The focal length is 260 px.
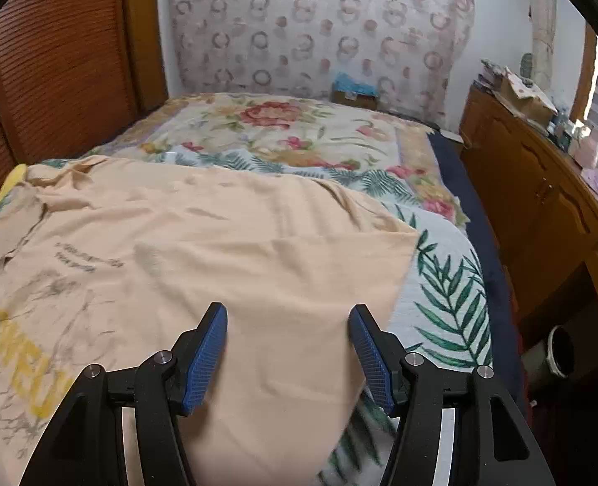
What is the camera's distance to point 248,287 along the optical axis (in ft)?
0.475

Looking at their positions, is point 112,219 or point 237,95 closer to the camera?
point 112,219

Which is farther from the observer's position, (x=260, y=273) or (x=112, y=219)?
(x=112, y=219)

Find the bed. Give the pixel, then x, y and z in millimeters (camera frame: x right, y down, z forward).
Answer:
(295, 132), at (-11, -404, 883)

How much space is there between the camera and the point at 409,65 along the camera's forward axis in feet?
4.377

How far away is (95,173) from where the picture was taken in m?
0.218

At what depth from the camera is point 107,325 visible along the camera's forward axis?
120 mm

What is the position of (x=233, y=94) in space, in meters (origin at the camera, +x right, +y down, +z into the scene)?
(-0.337, -0.782, 1.161)

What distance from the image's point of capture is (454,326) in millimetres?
133

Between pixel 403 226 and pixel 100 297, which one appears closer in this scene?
pixel 100 297

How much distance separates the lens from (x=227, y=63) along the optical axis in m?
1.562

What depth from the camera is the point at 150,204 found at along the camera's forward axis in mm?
191

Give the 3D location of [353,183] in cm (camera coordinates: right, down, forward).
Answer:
(12.2, -13.0, 54.9)

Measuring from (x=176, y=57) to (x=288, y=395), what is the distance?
2354mm

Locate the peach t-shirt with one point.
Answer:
(220, 257)

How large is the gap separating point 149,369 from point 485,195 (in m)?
1.704

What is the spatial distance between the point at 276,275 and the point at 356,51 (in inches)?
72.99

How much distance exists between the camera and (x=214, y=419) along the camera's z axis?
0.095 metres

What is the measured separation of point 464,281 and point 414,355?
0.362 feet
